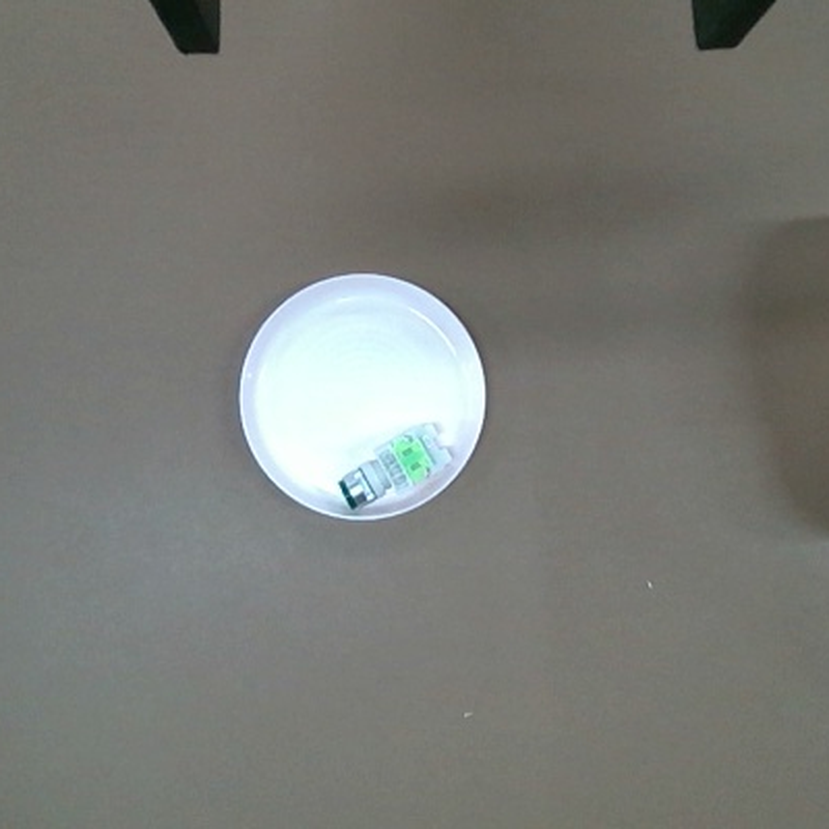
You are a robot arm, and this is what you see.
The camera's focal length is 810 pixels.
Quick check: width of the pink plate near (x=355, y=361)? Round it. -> approximately 0.19 m
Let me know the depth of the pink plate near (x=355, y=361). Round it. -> approximately 0.62 m
